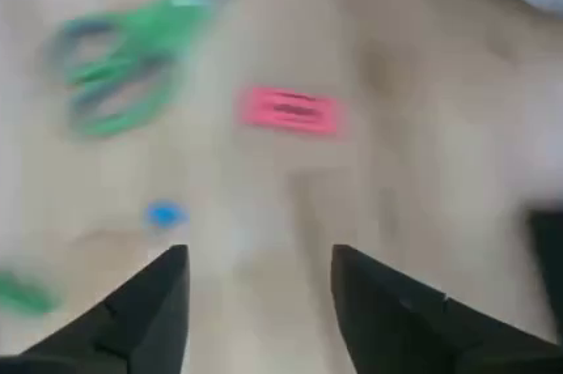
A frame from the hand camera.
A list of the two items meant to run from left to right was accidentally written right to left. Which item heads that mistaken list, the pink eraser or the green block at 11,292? The pink eraser
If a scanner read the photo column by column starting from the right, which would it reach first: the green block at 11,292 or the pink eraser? The pink eraser
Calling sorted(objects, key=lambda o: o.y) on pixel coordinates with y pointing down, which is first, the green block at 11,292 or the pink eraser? The pink eraser
